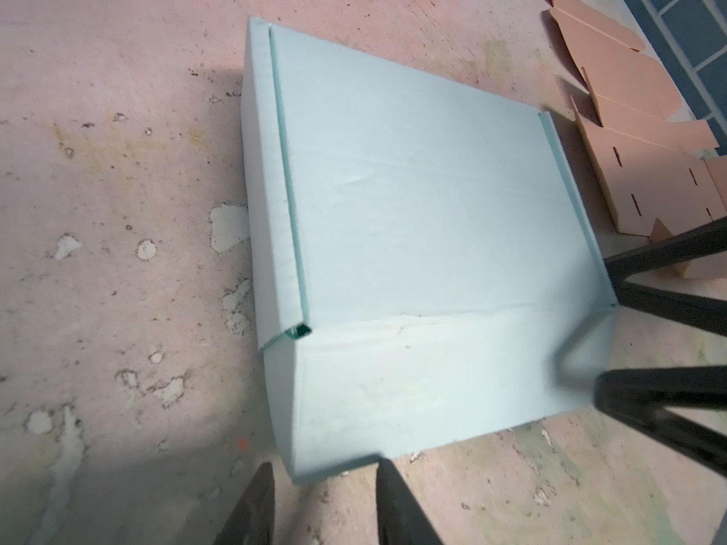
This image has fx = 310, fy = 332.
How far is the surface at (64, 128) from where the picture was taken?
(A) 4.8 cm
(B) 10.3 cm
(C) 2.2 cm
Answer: (B) 10.3 cm
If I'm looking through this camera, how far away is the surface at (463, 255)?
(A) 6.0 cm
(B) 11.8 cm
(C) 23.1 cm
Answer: (B) 11.8 cm
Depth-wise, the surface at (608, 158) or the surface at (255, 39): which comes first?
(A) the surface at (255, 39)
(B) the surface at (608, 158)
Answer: (A) the surface at (255, 39)
